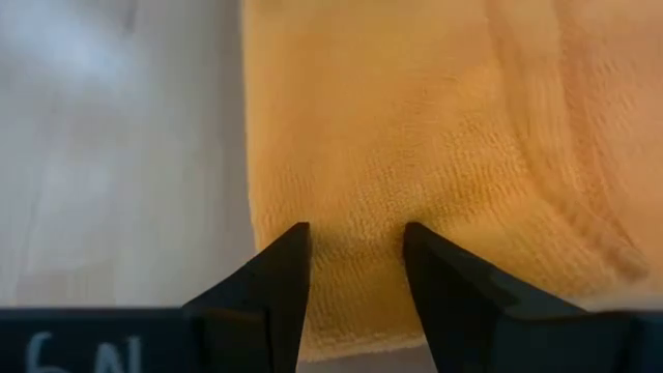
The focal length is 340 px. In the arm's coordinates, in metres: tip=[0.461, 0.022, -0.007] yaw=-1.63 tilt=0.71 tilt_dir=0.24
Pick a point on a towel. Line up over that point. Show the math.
Towel: pixel (452, 114)
Where the gripper would land: (363, 244)
Offset right in the image ~ 0.032 m
Offset up in the image ~ 0.044 m
Image right, in the arm's axes = (cos(yaw), sin(yaw)) = (cos(-1.63), sin(-1.63)) = (-0.059, -0.998)
Image up, in the arm's axes = (-sin(yaw), cos(yaw)) = (0.998, -0.059)
Move = offset right * image right + offset up * image up = 0.032 * (-0.059, -0.998) + 0.044 * (0.998, -0.059) = (0.042, -0.035) m
Target = tip + move = (0.461, 0.022) + (0.042, -0.035) = (0.503, -0.013) m
Length of the move = sqrt(0.042**2 + (-0.035)**2) = 0.055 m
Already lined up (within 0.02 m)? 0.055 >= 0.02, so no
